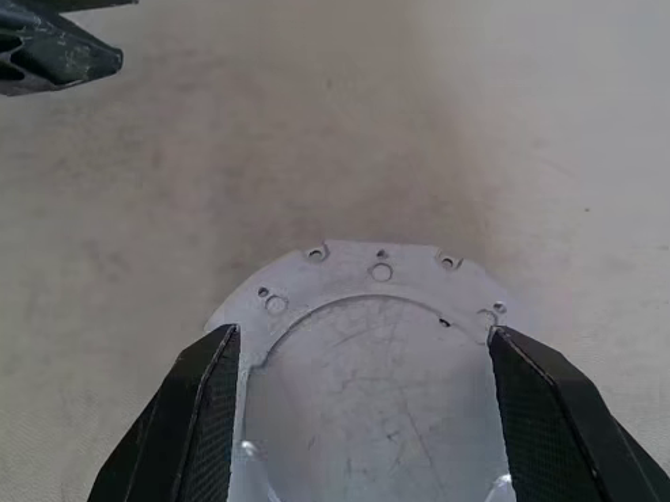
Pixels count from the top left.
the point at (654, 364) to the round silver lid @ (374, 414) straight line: 0.10 metres
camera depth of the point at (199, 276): 0.17 metres
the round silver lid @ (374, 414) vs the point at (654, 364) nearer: The round silver lid @ (374, 414)
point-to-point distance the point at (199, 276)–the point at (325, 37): 0.13 metres
